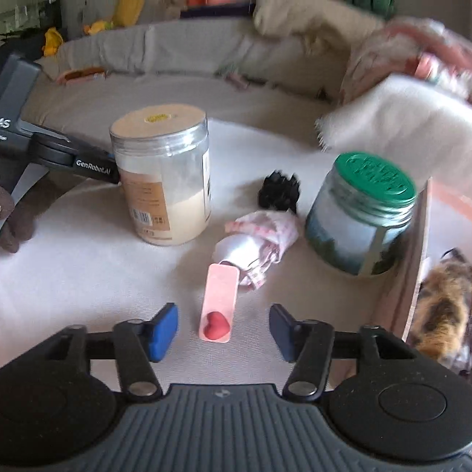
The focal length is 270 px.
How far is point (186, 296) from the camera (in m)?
0.202
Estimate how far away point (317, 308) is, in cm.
19.2
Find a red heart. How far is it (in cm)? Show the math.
Location: (217, 326)
Edge pixels: (207, 315), (222, 337)
Size in the image = √((222 − 207)² + (337 − 315)²) = 27 px
Physical size ≈ 1.7 cm
Depth = focal length × physical size / size in the image = 270 × 1.7 / 27 = 17.0 cm
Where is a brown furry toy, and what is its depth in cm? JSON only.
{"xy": [443, 308], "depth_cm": 14.0}
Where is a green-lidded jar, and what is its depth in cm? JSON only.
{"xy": [358, 218], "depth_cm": 16.7}
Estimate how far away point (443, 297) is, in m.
0.146
